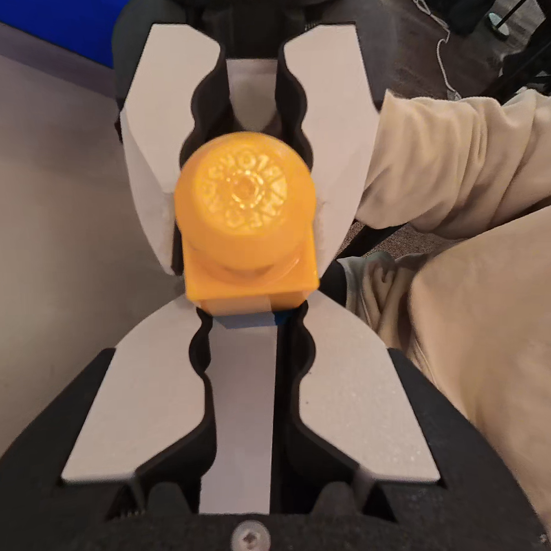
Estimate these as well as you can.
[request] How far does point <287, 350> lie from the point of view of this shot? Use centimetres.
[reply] About 31.9 cm from the camera.
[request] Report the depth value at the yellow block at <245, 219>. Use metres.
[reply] Approximately 0.062 m.
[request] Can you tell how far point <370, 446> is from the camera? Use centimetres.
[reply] The camera is 6.5 cm from point <370, 446>.
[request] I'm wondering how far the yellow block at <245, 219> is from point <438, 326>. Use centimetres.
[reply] Somewhere around 36.3 cm.
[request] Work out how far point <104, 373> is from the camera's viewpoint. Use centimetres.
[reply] Estimated at 7.9 cm.
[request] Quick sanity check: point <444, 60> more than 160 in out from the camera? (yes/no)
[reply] No
